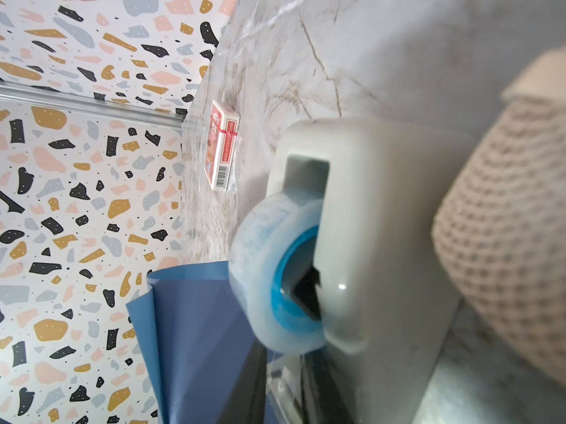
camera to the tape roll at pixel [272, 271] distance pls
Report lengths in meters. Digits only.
0.064
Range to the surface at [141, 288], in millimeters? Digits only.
697
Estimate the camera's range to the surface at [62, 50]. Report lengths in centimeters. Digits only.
43.6
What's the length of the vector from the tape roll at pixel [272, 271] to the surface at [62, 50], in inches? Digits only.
24.5
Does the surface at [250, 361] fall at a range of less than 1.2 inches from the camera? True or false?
False.
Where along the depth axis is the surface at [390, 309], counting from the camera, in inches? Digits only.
2.4
